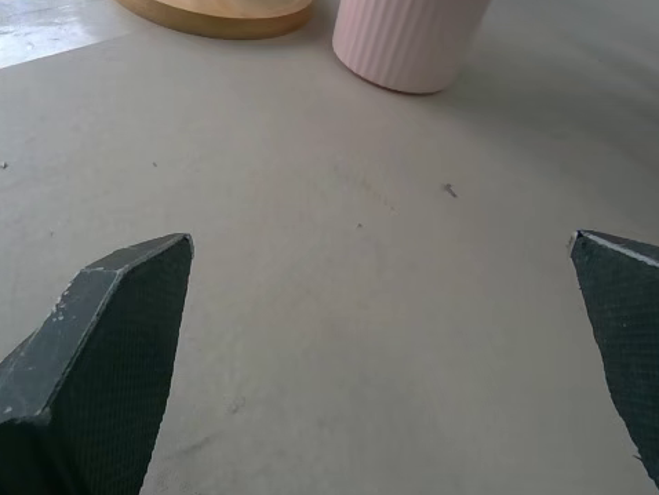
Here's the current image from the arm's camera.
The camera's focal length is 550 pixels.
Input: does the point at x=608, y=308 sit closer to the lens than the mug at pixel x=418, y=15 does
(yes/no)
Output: Yes
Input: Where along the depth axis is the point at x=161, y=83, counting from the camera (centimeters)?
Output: 25 cm
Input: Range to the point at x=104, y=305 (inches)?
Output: 3 in
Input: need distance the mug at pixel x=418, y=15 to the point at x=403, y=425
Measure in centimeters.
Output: 19 cm
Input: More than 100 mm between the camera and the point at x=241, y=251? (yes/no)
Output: Yes
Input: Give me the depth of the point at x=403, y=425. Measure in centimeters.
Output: 16 cm
